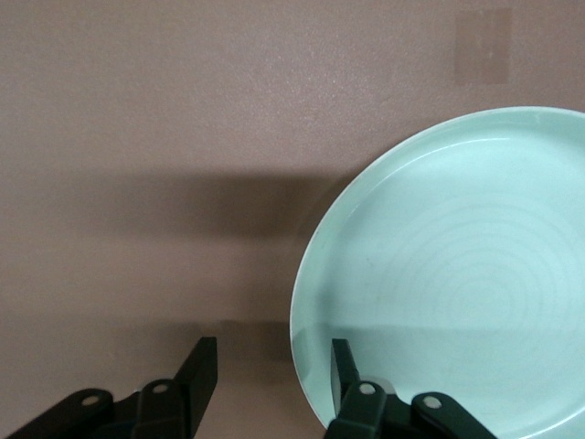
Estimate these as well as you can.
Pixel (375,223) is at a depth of 160 mm.
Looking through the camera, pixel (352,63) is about 149 mm away.
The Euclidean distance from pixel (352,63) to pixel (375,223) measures 70 mm.
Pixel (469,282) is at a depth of 166 mm.
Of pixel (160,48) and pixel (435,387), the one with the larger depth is pixel (435,387).
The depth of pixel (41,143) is 156 mm.
